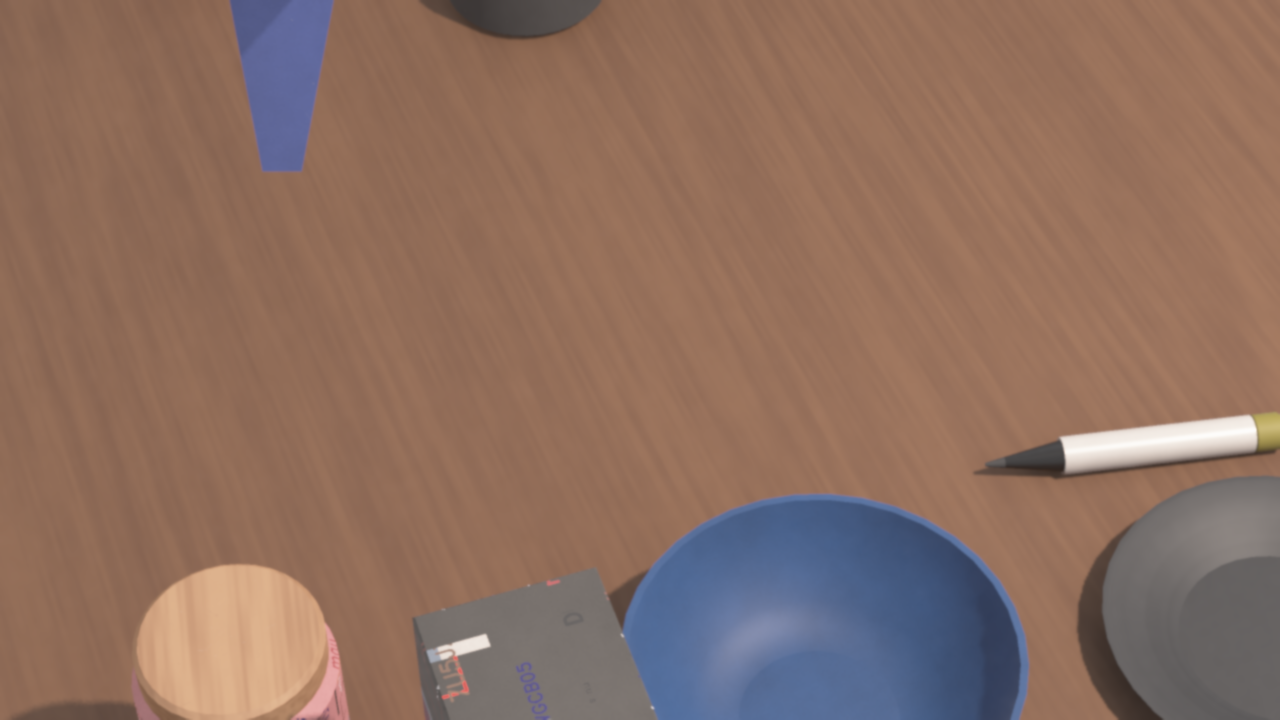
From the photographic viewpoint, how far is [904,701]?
1028mm

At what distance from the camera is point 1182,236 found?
3.925 feet

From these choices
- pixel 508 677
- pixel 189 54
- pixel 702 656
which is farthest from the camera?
pixel 189 54

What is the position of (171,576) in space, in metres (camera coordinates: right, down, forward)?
(-0.189, 0.088, 1.077)

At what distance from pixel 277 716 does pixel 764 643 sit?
0.731ft

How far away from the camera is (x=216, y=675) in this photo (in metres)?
0.908

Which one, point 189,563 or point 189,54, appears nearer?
point 189,563

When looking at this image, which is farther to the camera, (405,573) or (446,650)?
(405,573)

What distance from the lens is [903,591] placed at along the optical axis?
3.424 feet

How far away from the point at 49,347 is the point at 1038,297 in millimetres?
433

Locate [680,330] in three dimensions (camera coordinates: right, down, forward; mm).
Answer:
(18, -13, 1162)

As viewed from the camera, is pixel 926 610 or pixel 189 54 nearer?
pixel 926 610

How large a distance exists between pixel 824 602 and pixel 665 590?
0.226 ft

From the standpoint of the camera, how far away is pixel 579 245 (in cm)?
119.7

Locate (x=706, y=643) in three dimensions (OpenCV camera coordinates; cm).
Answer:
(2.6, 11.0, 103.7)

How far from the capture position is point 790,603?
1051 millimetres

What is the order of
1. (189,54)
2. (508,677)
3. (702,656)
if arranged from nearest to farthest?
1. (508,677)
2. (702,656)
3. (189,54)

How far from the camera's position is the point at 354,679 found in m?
1.043

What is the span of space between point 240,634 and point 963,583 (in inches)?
11.18

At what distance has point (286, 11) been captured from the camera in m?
0.794

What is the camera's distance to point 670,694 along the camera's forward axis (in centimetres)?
101.5

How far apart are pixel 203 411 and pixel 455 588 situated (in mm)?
146

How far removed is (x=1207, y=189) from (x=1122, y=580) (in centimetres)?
24.2
